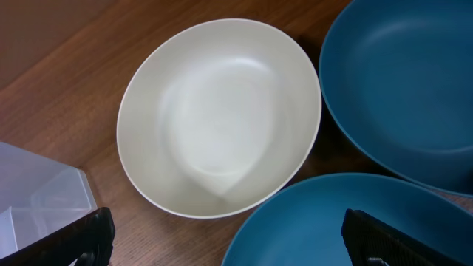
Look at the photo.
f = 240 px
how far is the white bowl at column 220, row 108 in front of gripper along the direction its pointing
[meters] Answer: Approx. 0.191 meters.
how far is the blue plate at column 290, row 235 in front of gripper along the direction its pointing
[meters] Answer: Approx. 0.079 meters.
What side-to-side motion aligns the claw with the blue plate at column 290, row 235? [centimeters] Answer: 4.8 centimeters to the right, roughly.
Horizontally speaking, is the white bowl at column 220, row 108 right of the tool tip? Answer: no
